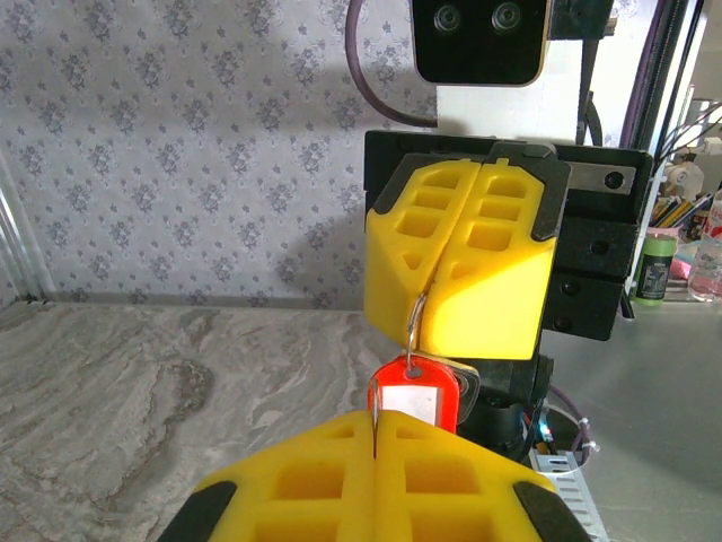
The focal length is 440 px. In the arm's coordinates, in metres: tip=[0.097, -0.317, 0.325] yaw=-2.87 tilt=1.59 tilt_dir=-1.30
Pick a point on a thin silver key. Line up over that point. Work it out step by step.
Thin silver key: pixel (375, 421)
Spot straight below the gripper: below the picture
Error right in the picture ≈ 0.001 m
Error up in the picture ≈ -0.007 m, after correcting for the viewing angle (in raw pixels, the point is above the landing spot)
Picture right, in the arm's axes = (cos(yaw), sin(yaw)) = (cos(-2.87), sin(-2.87)) = (-0.963, -0.268)
Picture up, in the arm's axes = (-sin(yaw), cos(yaw)) = (0.268, -0.963)
Move = error right × picture right + error up × picture up = 0.001 × (-0.963, -0.268) + (-0.007) × (0.268, -0.963) = (-0.003, 0.006) m
New position = tip + move = (0.097, -0.317) + (-0.003, 0.006) = (0.094, -0.311) m
Length of the move = √((-0.003)² + 0.006²) = 0.007 m
Lined up before moving (within 0.02 m)? 0.007 < 0.02, so yes
